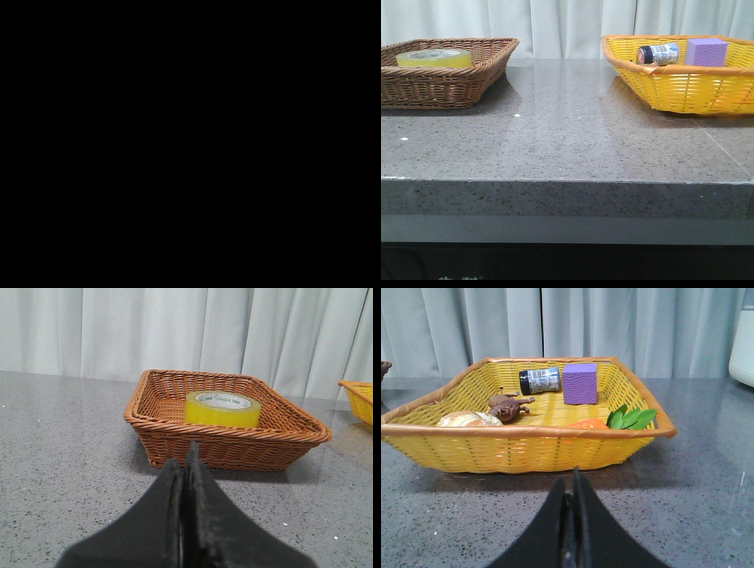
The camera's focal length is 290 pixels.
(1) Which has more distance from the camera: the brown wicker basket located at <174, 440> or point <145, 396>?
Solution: point <145, 396>
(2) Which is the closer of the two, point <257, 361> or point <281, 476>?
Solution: point <281, 476>
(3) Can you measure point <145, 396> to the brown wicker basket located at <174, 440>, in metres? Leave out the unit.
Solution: 0.155
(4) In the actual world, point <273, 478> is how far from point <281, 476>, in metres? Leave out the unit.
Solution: 0.014
